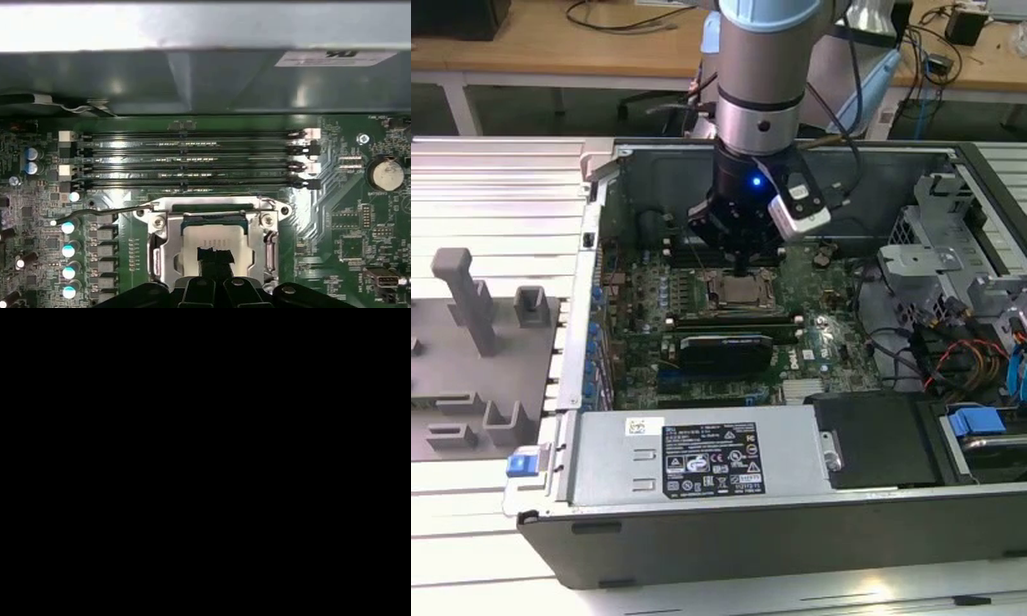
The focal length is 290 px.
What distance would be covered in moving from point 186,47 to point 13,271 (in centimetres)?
21.6

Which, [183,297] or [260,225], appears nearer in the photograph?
[183,297]

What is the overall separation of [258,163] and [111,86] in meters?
0.106

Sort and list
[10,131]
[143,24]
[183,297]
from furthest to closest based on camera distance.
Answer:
[10,131], [183,297], [143,24]

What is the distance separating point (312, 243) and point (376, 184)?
5.7cm

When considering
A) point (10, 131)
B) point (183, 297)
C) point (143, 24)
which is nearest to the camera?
point (143, 24)

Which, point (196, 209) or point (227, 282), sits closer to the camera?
point (227, 282)

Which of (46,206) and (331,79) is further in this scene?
(46,206)

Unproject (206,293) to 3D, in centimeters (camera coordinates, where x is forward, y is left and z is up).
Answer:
(10.6, 0.0, -5.1)

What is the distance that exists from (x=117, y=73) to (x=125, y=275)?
0.141 metres

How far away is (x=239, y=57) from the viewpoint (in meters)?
0.082

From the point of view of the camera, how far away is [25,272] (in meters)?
0.190

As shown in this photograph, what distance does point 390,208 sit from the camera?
0.650 ft

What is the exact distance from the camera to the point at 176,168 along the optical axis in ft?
0.626

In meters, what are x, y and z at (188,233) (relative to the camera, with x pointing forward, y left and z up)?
(0.185, 0.011, -0.050)

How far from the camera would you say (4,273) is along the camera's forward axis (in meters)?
0.189

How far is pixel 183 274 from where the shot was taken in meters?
0.183

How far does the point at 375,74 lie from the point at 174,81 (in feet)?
0.242

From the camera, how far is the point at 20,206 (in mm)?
189

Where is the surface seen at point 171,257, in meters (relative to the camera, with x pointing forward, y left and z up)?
(0.181, 0.021, -0.064)

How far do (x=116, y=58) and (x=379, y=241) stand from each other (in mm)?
202

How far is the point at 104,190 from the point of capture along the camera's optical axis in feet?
0.625

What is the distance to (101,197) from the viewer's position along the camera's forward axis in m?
0.191
